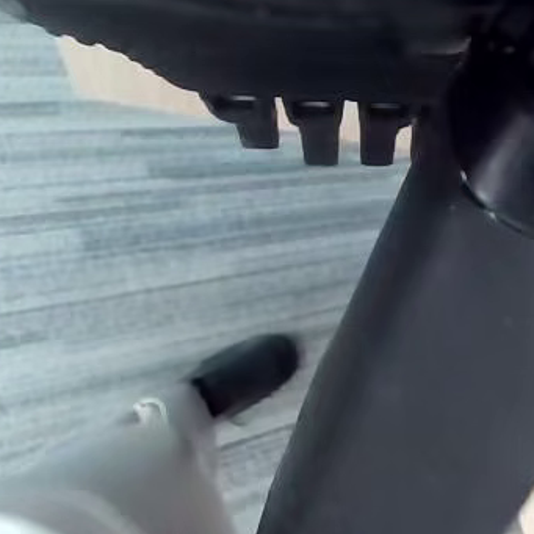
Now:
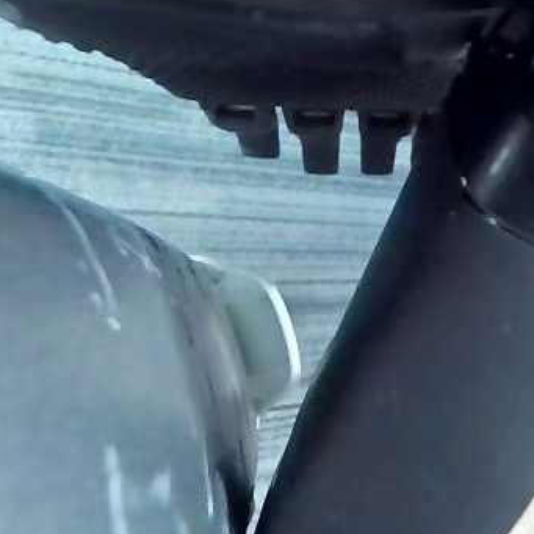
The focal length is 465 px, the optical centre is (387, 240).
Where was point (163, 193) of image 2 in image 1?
[187, 268]
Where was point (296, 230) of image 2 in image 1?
[297, 274]
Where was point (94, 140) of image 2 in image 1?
[128, 239]
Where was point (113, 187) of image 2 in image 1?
[149, 272]
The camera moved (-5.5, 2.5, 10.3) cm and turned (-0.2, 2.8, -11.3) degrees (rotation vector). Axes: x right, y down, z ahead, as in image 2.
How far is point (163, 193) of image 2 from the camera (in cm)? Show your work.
Match in image 1: (187, 268)
Lens distortion: small
Corrected for the turn = (187, 268) rotated by (0.2, -2.8, 11.3) degrees = (158, 224)
Shift in y = 224 - 193 = 31 px
Pixels from centre = 224 - 240 = -16 px
Depth = (focal length * move down - pixels from centre * move ahead) / shift = (465 * 2.5 - (-16) * 10.3) / 31 = (1162.5 - (-164.8)) / 31 = 1327.3 / 31 = 42.8 cm
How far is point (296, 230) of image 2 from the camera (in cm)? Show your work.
Match in image 1: (297, 274)
Lens distortion: small
Corrected for the turn = (297, 274) rotated by (0.2, -2.8, 11.3) degrees = (269, 252)
Shift in x = 269 - 296 = -27 px
Pixels from centre = 269 - 387 = -118 px
Depth = (focal length * move right - pixels from centre * move ahead) / shift = (465 * (-5.5) - (-118) * 10.3) / (-27) = (-2557.5 - (-1215.4)) / (-27) = -1342.1 / (-27) = 49.7 cm
